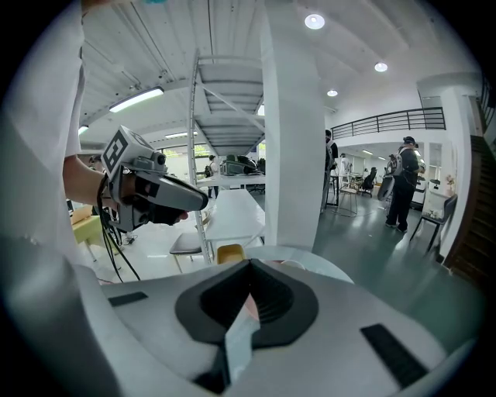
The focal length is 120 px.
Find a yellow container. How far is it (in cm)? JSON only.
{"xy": [230, 253], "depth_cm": 52.1}
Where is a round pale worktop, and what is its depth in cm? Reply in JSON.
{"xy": [318, 260], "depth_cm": 43.9}
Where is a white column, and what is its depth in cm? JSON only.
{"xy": [291, 131], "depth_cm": 45.0}
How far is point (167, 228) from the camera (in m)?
2.120
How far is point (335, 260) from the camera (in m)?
1.039
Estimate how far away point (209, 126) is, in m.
0.779
